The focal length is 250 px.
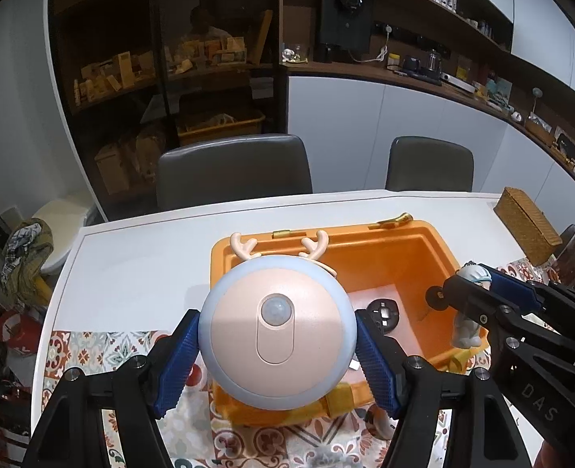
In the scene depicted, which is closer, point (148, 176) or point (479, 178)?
point (148, 176)

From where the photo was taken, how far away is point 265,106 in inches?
43.40

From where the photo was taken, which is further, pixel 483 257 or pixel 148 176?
pixel 148 176

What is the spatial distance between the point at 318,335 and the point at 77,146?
43.37 inches

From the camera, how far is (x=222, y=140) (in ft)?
1.806

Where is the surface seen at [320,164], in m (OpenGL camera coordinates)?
(0.133, 0.281, -0.973)

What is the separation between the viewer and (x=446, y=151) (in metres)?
0.614

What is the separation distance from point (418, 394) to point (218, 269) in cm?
22.0

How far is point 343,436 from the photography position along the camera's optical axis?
0.770 feet

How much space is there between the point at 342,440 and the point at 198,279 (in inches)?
13.47

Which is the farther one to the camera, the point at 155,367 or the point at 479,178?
the point at 479,178

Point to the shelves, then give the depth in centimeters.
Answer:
(167, 68), 69.9 centimeters

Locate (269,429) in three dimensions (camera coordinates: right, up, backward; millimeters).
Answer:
(-20, -246, -242)

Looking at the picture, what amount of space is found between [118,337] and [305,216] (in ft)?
1.430

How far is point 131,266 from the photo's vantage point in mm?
416

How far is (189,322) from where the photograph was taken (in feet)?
0.312

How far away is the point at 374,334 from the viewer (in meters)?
0.092

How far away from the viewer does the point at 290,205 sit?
1.827 feet

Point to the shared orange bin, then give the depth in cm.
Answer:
(436, 257), 28.6 cm
